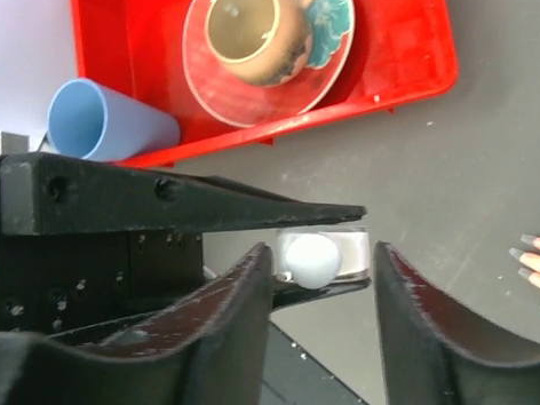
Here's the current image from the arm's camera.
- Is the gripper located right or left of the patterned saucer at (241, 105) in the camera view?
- right
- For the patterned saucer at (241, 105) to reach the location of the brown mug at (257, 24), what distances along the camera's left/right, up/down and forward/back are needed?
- 1.1 inches to the right, 2.9 inches up and 2.2 inches back
